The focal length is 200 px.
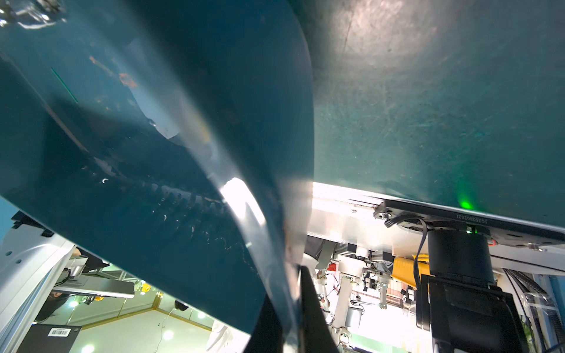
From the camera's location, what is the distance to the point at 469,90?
10.7 centimetres

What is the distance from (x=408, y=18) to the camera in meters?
0.09

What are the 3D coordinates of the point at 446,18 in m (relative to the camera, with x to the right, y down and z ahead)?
(0.069, -0.059, 0.083)

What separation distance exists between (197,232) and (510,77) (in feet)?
0.78

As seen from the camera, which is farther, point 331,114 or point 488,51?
point 331,114

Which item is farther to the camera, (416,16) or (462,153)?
(462,153)

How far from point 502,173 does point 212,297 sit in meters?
0.25

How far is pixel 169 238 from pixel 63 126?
0.490 ft

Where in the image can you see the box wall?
(153,121)

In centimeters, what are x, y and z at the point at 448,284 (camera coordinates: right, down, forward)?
(20.0, 12.7, 23.6)

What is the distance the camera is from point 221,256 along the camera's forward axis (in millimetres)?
175

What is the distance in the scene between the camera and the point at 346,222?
0.41m

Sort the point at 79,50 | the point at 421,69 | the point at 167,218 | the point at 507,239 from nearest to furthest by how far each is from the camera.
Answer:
the point at 421,69 → the point at 79,50 → the point at 167,218 → the point at 507,239

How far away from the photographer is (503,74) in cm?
9.6

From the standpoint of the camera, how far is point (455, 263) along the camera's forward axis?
24.0cm

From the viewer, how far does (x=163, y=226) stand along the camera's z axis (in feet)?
0.64

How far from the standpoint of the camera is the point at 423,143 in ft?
0.50
